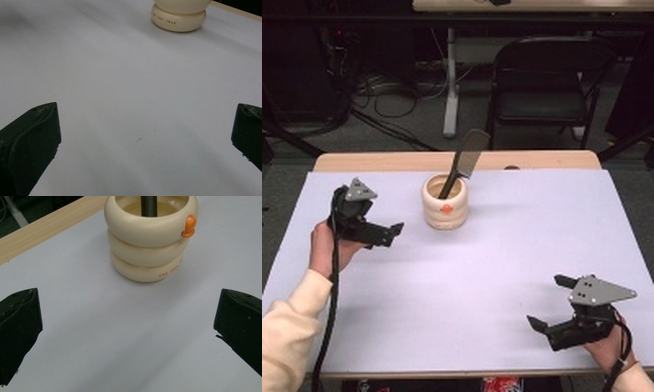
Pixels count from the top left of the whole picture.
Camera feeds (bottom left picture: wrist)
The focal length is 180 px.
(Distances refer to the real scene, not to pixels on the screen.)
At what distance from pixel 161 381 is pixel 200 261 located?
0.178 m

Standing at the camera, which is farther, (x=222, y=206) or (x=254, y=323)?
(x=222, y=206)

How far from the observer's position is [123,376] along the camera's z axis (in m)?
0.189

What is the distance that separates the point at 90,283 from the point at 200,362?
168 mm

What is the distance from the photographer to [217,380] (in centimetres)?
18.9

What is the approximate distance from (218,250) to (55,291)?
25.2 centimetres

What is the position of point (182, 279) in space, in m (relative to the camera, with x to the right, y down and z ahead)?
(0.072, -0.021, 0.255)

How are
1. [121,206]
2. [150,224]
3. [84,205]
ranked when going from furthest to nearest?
[84,205] > [121,206] > [150,224]

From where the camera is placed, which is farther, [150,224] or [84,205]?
[84,205]

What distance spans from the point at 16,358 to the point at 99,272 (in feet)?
0.664

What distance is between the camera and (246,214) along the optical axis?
0.328 metres

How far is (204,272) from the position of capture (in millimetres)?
261

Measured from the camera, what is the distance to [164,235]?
0.582 feet

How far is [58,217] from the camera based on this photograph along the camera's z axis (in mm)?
366

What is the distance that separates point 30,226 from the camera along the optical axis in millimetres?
352

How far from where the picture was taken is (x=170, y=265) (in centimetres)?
23.1

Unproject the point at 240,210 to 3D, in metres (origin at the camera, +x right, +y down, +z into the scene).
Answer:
(0.194, -0.150, 0.334)
